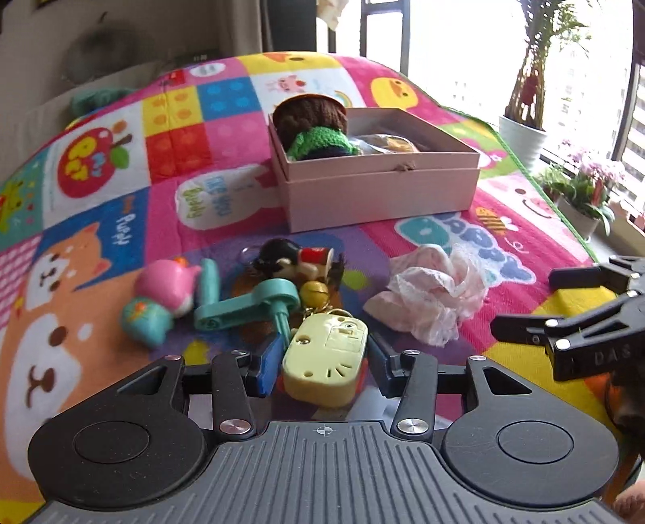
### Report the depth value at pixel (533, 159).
around 1.301 metres

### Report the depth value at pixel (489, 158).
around 0.442 metres

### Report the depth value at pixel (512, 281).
around 0.225 metres

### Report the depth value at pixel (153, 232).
around 0.281 metres

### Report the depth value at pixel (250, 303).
around 0.176 metres

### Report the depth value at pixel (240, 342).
around 0.187 metres

